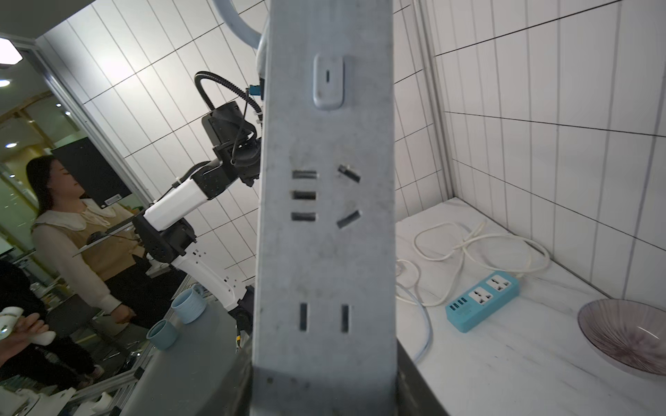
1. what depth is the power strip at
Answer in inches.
~19.8 inches
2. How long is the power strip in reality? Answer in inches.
~6.7 inches
